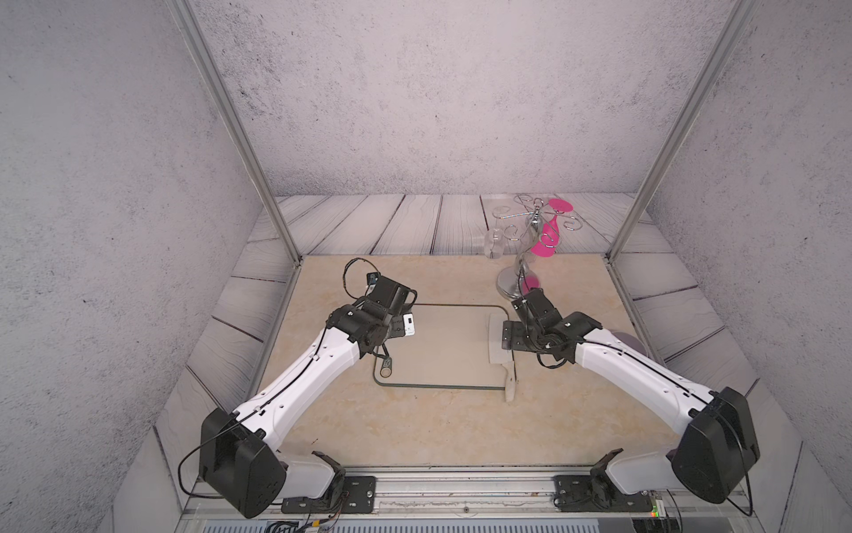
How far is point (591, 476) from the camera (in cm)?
68.6
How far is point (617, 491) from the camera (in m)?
0.627
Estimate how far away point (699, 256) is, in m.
0.873
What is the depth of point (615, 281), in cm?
118.8
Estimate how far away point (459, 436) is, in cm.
83.6
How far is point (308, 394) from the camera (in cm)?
46.8
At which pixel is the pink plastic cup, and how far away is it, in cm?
(550, 234), 102.6 cm
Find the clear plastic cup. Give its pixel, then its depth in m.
(493, 242), 1.087 m
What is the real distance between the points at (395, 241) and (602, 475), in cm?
91.0
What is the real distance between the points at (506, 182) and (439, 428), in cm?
73.9
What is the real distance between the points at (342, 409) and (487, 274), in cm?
63.0
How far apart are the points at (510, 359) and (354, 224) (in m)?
0.685
